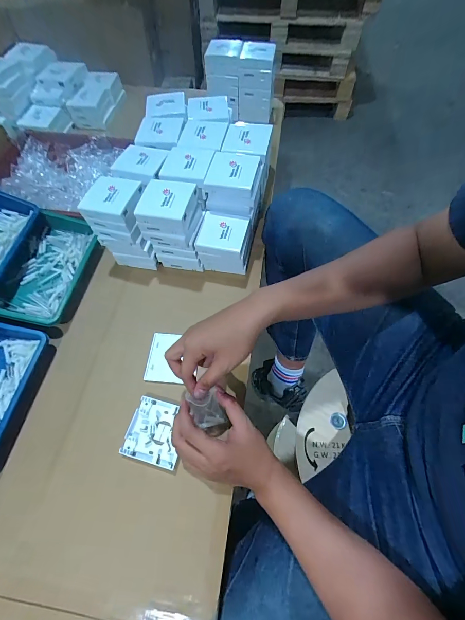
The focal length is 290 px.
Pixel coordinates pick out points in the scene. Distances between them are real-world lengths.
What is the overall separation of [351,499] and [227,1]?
6.594 ft

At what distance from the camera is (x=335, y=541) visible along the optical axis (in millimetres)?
315

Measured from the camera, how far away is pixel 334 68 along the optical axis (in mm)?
1941

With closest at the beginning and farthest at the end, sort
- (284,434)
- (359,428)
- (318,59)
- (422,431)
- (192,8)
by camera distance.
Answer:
(422,431) < (359,428) < (284,434) < (192,8) < (318,59)

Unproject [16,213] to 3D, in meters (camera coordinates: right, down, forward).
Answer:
(-0.426, -0.192, 0.579)

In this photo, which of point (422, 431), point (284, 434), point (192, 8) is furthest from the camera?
point (192, 8)

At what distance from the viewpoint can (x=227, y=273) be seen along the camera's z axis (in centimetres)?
59.0

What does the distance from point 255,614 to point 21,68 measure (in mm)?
1168

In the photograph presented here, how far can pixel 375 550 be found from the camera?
1.045ft

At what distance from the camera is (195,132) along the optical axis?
56.3 centimetres

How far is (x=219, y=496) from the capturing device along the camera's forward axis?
41.1 centimetres

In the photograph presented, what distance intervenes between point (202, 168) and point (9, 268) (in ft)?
1.325

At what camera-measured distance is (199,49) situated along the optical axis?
1473 millimetres

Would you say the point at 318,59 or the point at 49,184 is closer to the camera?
the point at 49,184

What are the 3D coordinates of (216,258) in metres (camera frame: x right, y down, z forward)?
(-0.030, -0.096, 0.550)

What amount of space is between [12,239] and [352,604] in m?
0.722

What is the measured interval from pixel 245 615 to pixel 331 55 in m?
2.525

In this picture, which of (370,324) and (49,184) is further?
(49,184)

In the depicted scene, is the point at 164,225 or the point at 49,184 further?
the point at 49,184

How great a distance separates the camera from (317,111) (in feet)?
6.735

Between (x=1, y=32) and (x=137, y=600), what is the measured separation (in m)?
1.225

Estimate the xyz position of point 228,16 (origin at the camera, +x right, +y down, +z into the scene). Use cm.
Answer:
(-2.2, -146.3, 146.1)

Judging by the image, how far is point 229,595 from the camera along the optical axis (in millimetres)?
380
